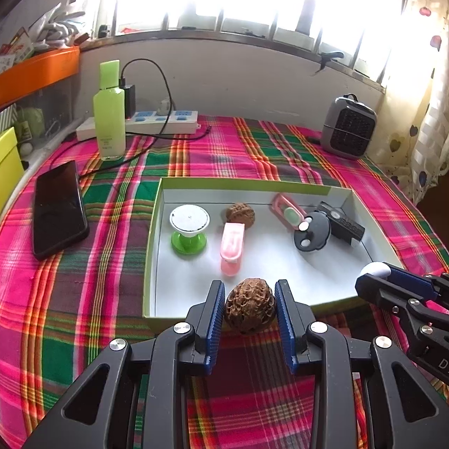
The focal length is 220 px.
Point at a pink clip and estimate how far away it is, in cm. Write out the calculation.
Pixel: (232, 246)
Opposite edges: (227, 276), (235, 222)
Apparent size = √((235 - 227)² + (276 - 222)²) = 55 px
True size ≈ 4.8 cm
Depth = focal length × true size / apparent size = 220 × 4.8 / 55 = 19.2 cm
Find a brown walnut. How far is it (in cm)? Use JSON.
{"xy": [250, 306], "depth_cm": 9.9}
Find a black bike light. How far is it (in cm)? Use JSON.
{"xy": [341, 225], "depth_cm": 22.9}
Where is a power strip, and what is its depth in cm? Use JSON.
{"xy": [151, 122], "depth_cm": 32.9}
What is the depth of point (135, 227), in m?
0.20
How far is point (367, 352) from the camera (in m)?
0.06
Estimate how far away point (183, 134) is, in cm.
35.9
